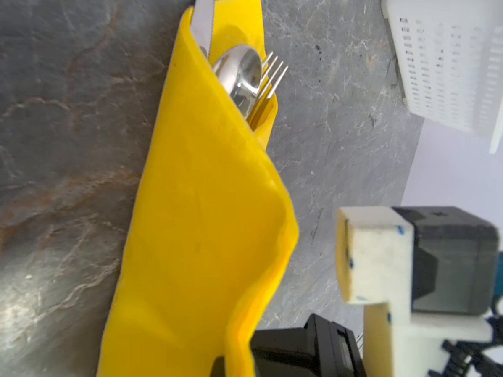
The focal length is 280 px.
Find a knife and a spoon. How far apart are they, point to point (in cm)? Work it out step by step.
Knife: pixel (201, 26), depth ≈ 12.3 cm
Spoon: pixel (237, 66), depth ≈ 13.2 cm
Offset across the image ≈ 2.0 cm
Depth offset = 13.2 - 12.3 = 0.9 cm
Straight-line distance = √(offset across the image² + depth offset²) = √(2.0² + 0.9²) = 2.2 cm
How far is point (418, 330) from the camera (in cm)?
9.6
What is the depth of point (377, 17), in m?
0.257
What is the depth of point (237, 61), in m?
0.131
